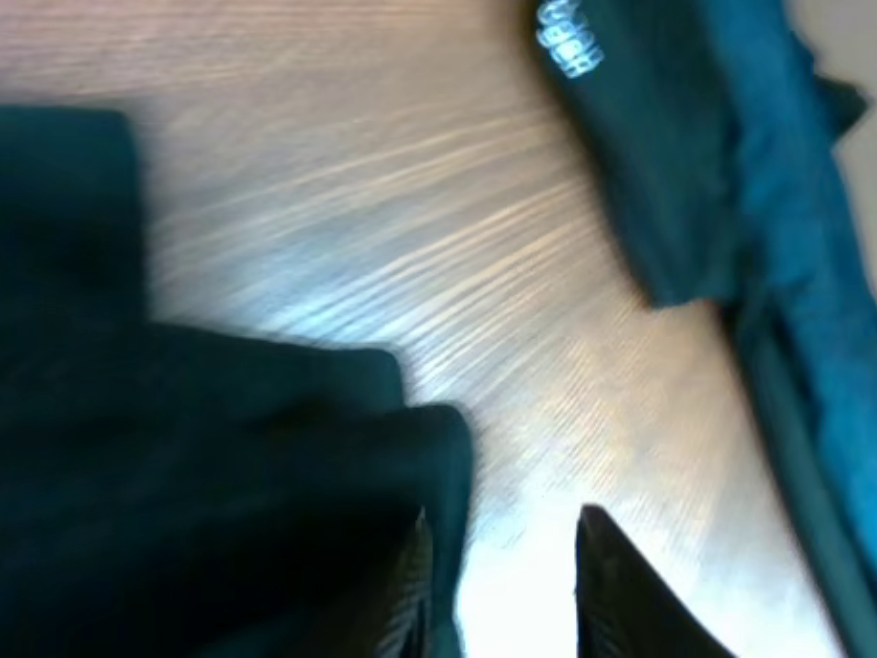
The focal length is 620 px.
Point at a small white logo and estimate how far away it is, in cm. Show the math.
Pixel: (565, 35)
Edges: (541, 45), (588, 28)
Size in pixels = √((588 − 541)² + (45 − 28)²) = 50 px
Real size ≈ 1.7 cm
Depth = focal length × real size ÷ size in pixels = 620 × 1.7 ÷ 50 = 21.1 cm
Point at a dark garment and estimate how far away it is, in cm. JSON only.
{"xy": [169, 479], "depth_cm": 9.6}
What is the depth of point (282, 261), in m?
0.124
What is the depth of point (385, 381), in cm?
13.6
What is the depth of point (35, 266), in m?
0.090
